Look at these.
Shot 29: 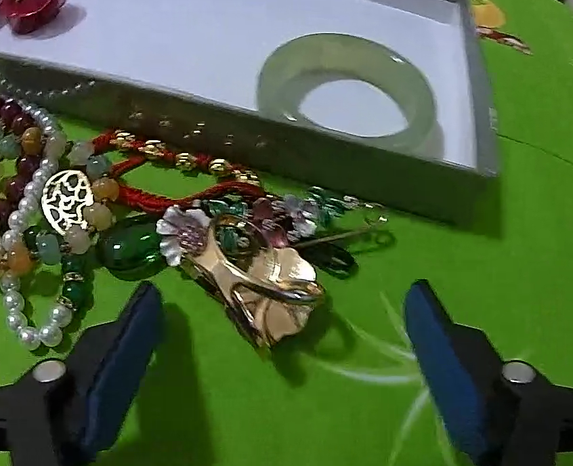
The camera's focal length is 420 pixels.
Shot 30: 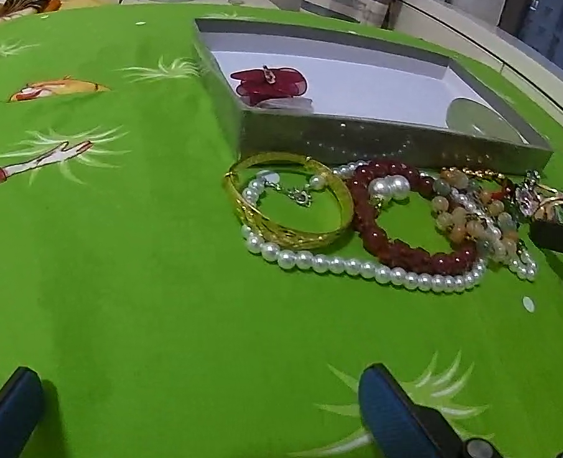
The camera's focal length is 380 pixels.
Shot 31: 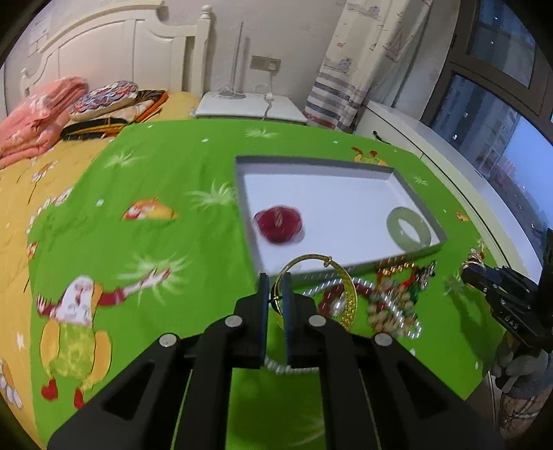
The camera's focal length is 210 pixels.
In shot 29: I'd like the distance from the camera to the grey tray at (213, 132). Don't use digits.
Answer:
six inches
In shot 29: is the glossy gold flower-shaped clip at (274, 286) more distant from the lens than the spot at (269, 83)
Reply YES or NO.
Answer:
NO
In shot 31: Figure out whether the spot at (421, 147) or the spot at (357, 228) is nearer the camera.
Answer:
the spot at (357, 228)
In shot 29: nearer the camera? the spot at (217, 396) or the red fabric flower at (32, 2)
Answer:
the spot at (217, 396)
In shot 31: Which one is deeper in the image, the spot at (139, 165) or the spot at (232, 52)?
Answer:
the spot at (232, 52)
